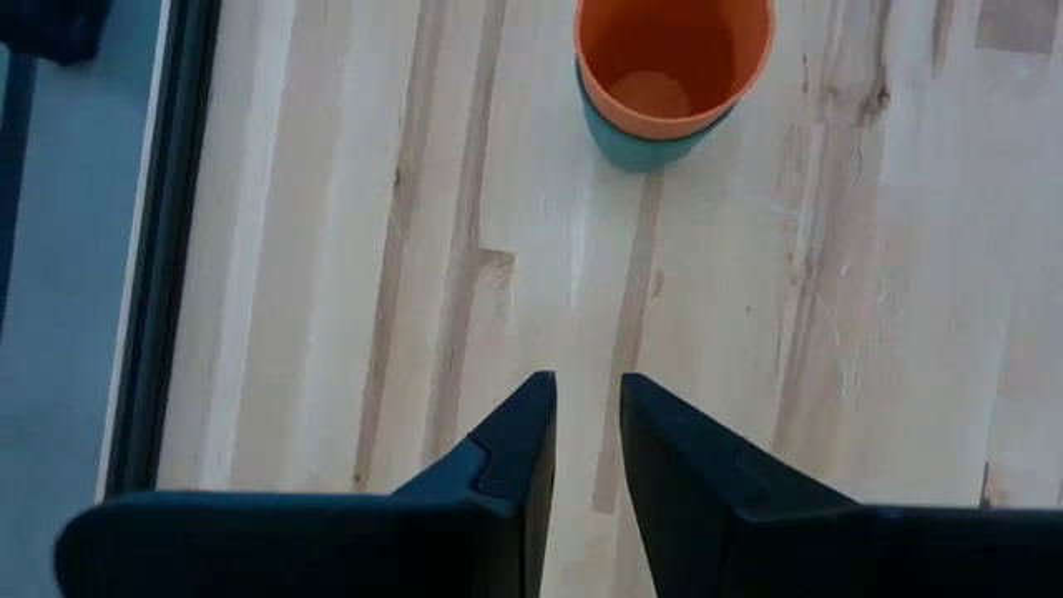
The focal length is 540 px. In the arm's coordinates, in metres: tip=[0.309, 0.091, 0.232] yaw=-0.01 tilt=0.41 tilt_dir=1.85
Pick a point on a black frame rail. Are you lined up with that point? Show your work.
Black frame rail: at (158, 249)
Spot straight below the gripper: (601, 351)
Offset right in the image ≈ -0.297 m
Offset up in the image ≈ 0.070 m
Image right, in the arm's axes = (cos(yaw), sin(yaw)) = (cos(-0.01), sin(-0.01)) = (1.000, -0.010)
Image up, in the arm's axes = (-sin(yaw), cos(yaw)) = (0.010, 1.000)
Move = offset right × image right + offset up × image up = -0.297 × (1.000, -0.010) + 0.070 × (0.010, 1.000) = (-0.296, 0.073) m
New position = tip + move = (0.309, 0.091) + (-0.296, 0.073) = (0.013, 0.164) m
Length of the move = √((-0.296)² + 0.073²) = 0.305 m
Lined up (within 0.02 m)? 0.305 ≥ 0.02, so no
